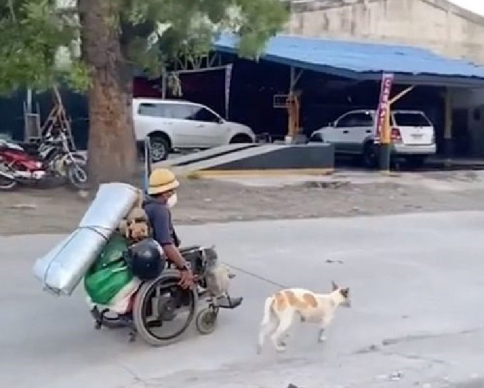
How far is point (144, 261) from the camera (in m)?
6.85
